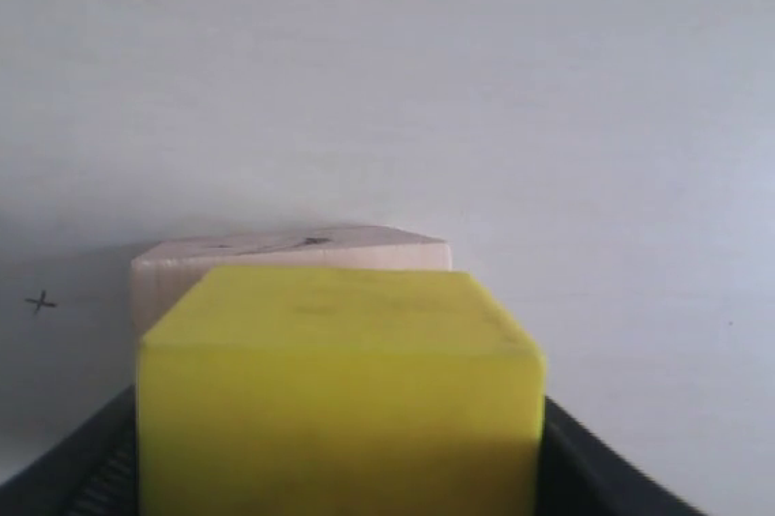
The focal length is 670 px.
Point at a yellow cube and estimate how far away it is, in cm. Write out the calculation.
Position in the image: (341, 420)
Opposite edges: (139, 440), (538, 440)
Size in pixels = 538 - 139 = 399 px
Real size ≈ 5.7 cm
Distance from the camera = focal length * real size / size in pixels = 670 * 5.7 / 399 = 9.6 cm
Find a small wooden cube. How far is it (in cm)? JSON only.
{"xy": [165, 272], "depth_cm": 15.7}
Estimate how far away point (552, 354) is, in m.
0.257
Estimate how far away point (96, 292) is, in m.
0.231
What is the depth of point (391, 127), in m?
0.240
